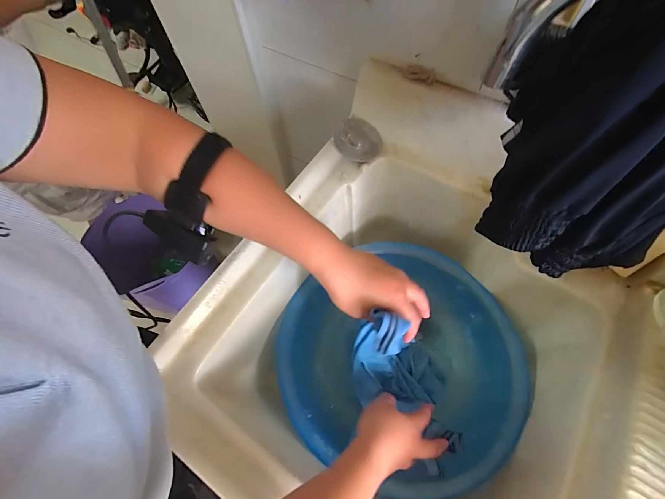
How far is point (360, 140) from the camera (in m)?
0.49
